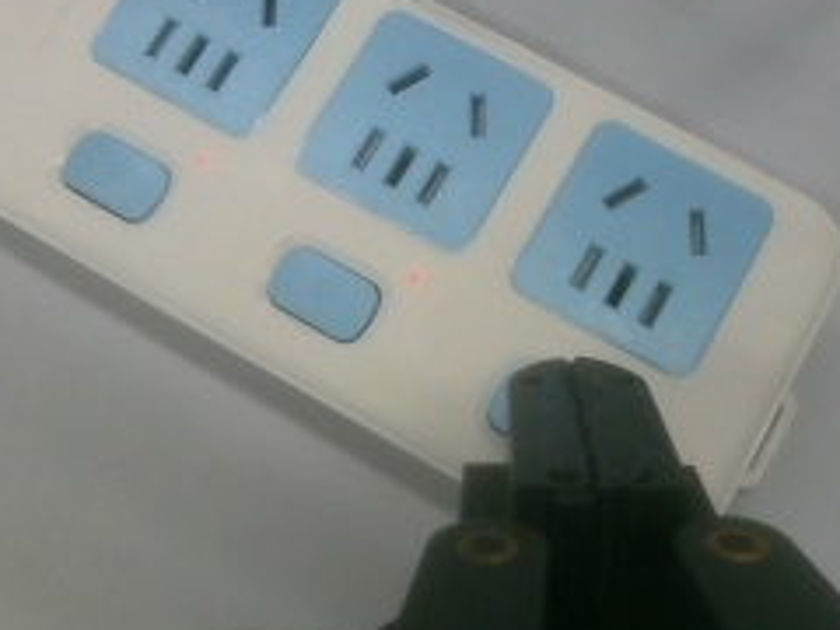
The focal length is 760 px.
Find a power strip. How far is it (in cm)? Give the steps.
Pixel: (358, 187)
Edges: (261, 366), (446, 13)
Size in the image = sqrt((446 - 261)^2 + (366 - 13)^2) = 399 px
True size ≈ 7.0 cm
Distance from the camera = focal length * true size / size in the image = 760 * 7.0 / 399 = 13.3 cm
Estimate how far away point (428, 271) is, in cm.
12.7
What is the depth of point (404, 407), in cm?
12.4
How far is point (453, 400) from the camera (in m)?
0.124
